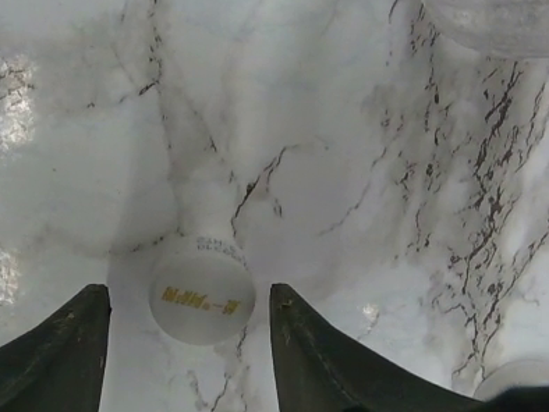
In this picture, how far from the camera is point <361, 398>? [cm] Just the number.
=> 7.4
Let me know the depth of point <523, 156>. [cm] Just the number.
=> 15.9
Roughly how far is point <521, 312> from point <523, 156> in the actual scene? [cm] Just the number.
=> 5.1
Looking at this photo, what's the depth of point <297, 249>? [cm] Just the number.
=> 15.9
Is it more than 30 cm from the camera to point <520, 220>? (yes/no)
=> no
